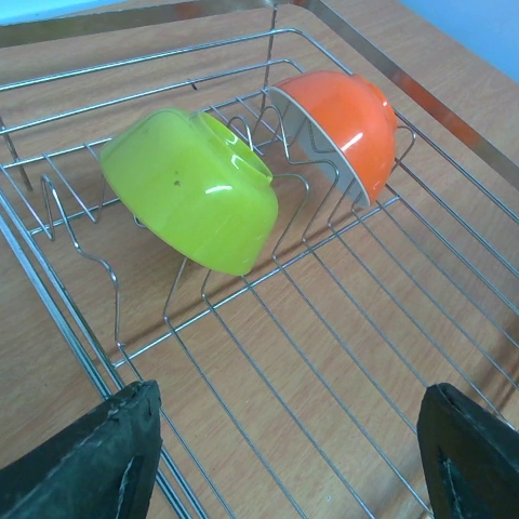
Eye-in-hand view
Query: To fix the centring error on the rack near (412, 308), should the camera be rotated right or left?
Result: right
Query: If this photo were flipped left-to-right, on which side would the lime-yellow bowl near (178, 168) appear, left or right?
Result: right
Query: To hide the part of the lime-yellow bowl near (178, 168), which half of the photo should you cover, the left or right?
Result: left
